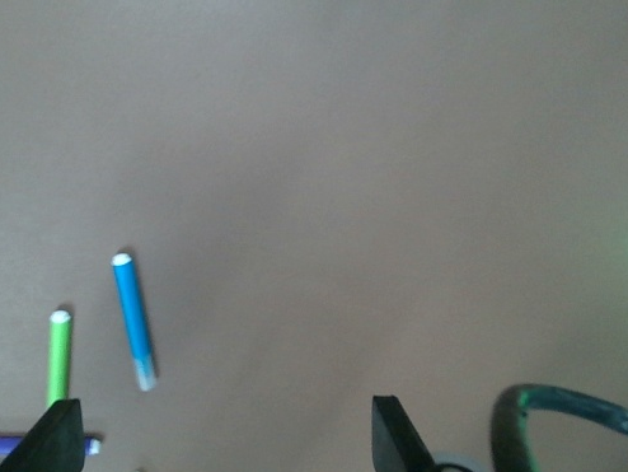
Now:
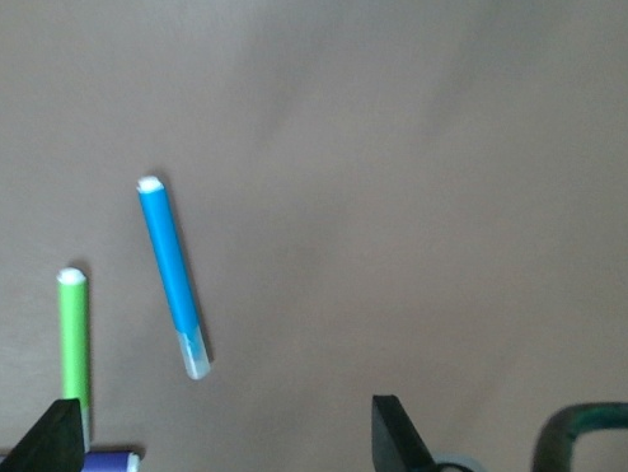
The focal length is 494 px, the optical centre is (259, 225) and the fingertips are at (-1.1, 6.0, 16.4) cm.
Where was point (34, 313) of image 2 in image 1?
[30, 338]
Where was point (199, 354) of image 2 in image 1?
[149, 373]
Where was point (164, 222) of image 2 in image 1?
[129, 284]
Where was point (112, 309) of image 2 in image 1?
[88, 339]
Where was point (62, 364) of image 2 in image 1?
[48, 376]
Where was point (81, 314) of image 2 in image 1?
[65, 343]
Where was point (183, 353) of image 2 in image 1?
[137, 372]
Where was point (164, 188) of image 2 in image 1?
[131, 261]
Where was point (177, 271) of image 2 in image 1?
[137, 317]
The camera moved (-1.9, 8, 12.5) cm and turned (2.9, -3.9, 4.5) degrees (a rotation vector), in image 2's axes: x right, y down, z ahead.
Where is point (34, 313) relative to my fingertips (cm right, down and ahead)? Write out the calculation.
Match in image 1: (30, 338)
Lens distortion: small
Corrected for the turn = (30, 338) rotated by (-2.9, 3.9, -4.5) degrees = (77, 377)
Disparity in y = 377 - 313 = 64 px
Pixels from centre = 377 - 225 = 152 px
Depth = (focal length * move down - pixels from centre * move ahead) / disparity = (494 * 8 - 152 * 12.5) / 64 = (3952 - 1900) / 64 = 2052 / 64 = 32.1 cm
Right of the camera = (x - centre x) * depth / focal length = (34 - 259) * 32.1 / 494 = -14.6 cm
Down from the camera = (y - centre y) * depth / focal length = (313 - 225) * 32.1 / 494 = 5.7 cm
Offset = (right, down, depth) - fingertips = (-14.6, 5.7, 32.1) - (-1.1, 6.0, 16.4) = (-13.5, -0.3, 15.7) cm
If I closed now, would that point be between the fingertips? no
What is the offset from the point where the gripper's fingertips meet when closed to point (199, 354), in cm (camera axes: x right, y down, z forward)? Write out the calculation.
Match in image 1: (149, 373)
Lens distortion: small
Corrected for the turn = (149, 373) rotated by (-2.9, 3.9, -4.5) degrees = (195, 406)
Disparity in y = 406 - 354 = 52 px
Pixels from centre = 406 - 225 = 181 px
Depth = (focal length * move down - pixels from centre * move ahead) / disparity = (494 * 8 - 181 * 12.5) / 52 = (3952 - 2262.5) / 52 = 1689.5 / 52 = 32.5 cm
Right of the camera = (x - centre x) * depth / focal length = (199 - 259) * 32.5 / 494 = -3.9 cm
Down from the camera = (y - centre y) * depth / focal length = (354 - 225) * 32.5 / 494 = 8.5 cm
Offset = (right, down, depth) - fingertips = (-3.9, 8.5, 32.5) - (-1.1, 6.0, 16.4) = (-2.8, 2.5, 16.1) cm
If I closed now, would that point be between the fingertips? no
